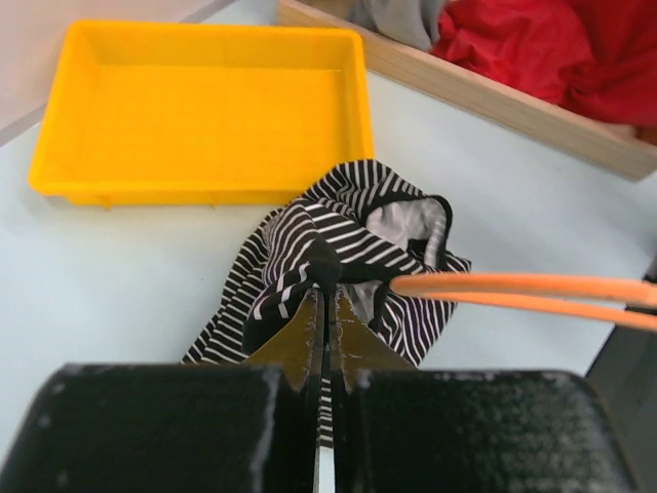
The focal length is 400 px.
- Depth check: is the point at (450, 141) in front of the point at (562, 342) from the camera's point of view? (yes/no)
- No.
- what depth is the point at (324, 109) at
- Its depth is about 55.9cm.
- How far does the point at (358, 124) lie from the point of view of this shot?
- That's 49.7cm.
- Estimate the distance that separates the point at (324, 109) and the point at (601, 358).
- Looks like 46.8cm.
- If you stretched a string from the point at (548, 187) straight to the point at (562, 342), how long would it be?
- 21.2cm or so.
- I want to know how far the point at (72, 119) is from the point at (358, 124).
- It's about 34.8cm.
